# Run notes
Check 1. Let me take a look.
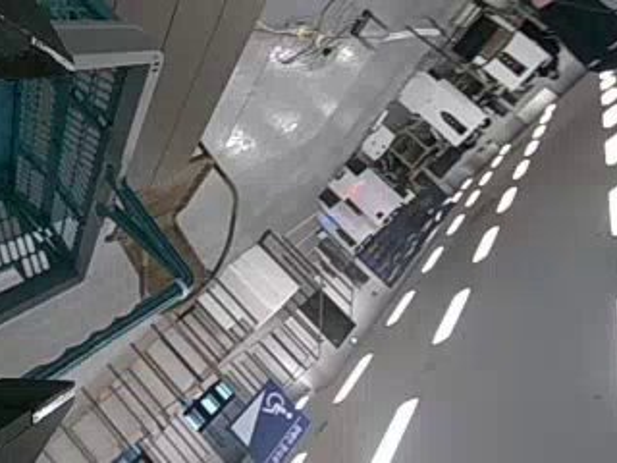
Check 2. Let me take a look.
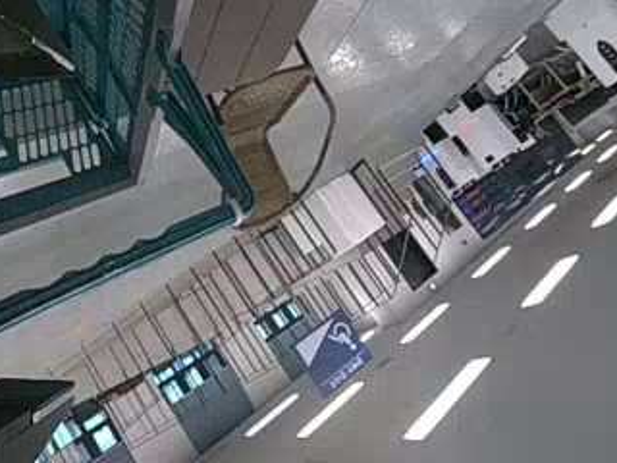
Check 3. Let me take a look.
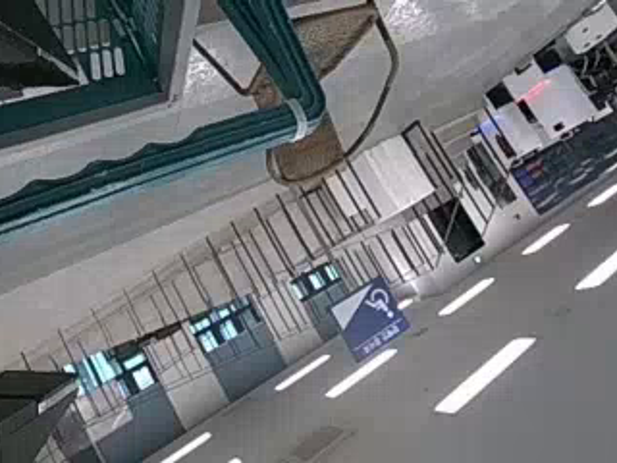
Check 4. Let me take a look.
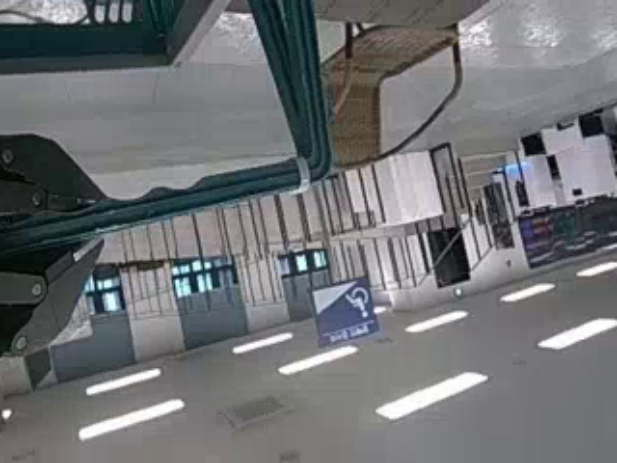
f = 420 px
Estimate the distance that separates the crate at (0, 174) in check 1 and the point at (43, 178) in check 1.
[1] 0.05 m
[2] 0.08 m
2
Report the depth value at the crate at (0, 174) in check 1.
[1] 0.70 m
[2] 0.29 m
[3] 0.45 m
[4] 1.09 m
3
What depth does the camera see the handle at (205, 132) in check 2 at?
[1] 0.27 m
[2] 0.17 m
1
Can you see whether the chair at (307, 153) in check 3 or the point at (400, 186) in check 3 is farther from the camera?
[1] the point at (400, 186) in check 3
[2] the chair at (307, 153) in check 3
1
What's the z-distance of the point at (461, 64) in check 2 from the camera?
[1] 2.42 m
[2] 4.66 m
2
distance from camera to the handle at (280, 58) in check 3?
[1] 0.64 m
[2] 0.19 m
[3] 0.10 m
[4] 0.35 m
2
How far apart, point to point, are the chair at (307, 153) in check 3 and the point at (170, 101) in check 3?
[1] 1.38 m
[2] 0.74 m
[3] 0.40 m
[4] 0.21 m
1
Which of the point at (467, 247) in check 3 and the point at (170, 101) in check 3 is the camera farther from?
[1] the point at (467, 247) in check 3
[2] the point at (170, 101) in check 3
1
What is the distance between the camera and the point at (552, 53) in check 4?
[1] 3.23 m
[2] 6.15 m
1
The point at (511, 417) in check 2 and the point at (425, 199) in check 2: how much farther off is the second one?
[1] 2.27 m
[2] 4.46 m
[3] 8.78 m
2
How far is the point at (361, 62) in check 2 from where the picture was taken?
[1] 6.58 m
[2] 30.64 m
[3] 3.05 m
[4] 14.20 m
3
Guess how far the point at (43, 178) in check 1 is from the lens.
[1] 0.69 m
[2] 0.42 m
2
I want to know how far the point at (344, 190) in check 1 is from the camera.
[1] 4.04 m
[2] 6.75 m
2
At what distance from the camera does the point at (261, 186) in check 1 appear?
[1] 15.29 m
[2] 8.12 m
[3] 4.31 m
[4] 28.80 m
3
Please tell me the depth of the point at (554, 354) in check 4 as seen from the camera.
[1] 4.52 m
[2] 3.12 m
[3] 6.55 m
1
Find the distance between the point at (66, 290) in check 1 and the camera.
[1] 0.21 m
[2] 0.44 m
2
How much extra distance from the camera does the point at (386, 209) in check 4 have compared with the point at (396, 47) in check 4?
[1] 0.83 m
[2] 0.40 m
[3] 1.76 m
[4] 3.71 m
4
